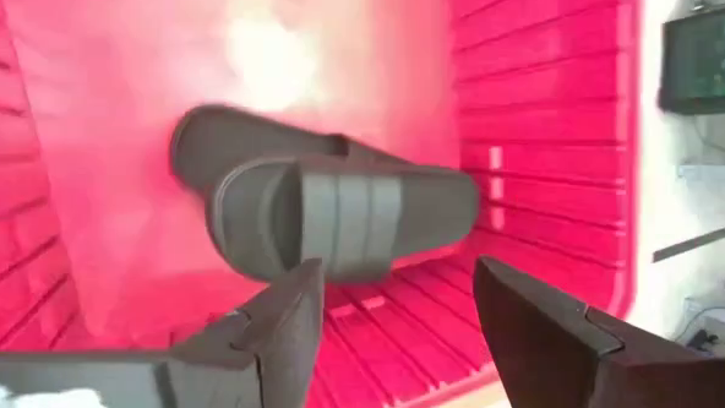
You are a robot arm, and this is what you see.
Query: Tell me the distance between the spot at (x=219, y=30) and the spot at (x=636, y=328). Measure in inches.
Result: 14.7
Query: Tell me the distance between the spot at (x=47, y=249) and the spot at (x=541, y=348). Measure in inches.
Result: 13.3
Query: Tell me the distance between the spot at (x=105, y=300) and the spot at (x=233, y=45). Measure in inches.
Result: 9.7
Query: So how far away from us is the spot at (x=541, y=348) in this picture in inches?
Result: 2.9
Query: Can you tell me whether the spot at (x=636, y=328) or the spot at (x=47, y=249) is closer to the camera?
Result: spot at (x=636, y=328)
Query: distance from camera to the spot at (x=233, y=45) in inches?
Result: 13.9
Query: Estimate the distance between the camera and the spot at (x=219, y=30). Measure in inches.
Result: 13.7
